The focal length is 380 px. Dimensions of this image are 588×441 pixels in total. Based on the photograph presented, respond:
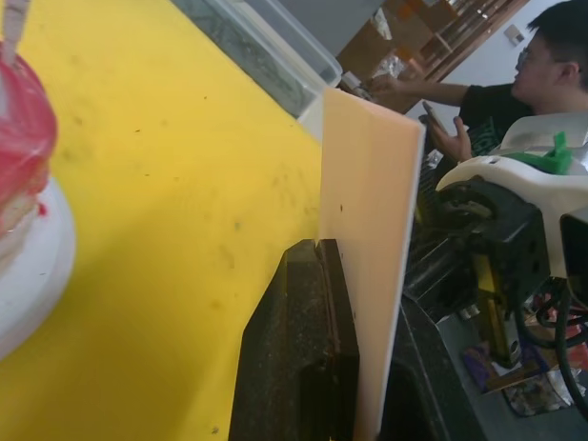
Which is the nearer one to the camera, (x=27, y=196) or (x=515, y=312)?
(x=27, y=196)

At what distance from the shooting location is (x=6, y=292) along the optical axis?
0.410 ft

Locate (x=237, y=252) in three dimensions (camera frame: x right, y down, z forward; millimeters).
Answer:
(-34, 20, 230)

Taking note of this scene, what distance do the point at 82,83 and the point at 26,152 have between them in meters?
0.155

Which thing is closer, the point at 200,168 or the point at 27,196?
the point at 27,196

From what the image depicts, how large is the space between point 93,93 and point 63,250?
5.05 inches

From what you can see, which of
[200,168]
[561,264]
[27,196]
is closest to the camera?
[27,196]

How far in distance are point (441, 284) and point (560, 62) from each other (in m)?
0.984

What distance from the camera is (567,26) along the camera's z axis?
0.851 metres

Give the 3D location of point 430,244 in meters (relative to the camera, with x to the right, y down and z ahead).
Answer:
(0.059, 0.010, 0.161)

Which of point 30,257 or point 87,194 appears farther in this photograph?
point 87,194

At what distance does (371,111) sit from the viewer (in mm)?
61

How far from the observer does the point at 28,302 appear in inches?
5.02

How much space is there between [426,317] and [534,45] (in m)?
1.080

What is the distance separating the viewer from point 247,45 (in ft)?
1.289

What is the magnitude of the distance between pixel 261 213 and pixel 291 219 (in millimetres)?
29

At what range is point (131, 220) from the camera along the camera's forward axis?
19.4 centimetres

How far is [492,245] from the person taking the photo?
0.148 metres

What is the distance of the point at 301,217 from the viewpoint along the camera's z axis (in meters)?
0.298

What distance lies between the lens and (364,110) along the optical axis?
0.063m

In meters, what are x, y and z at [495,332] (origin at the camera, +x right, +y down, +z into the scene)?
(0.091, 0.051, 0.168)

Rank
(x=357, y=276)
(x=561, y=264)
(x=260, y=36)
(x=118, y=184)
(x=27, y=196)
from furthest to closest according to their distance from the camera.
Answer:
(x=260, y=36) > (x=118, y=184) > (x=561, y=264) > (x=27, y=196) > (x=357, y=276)
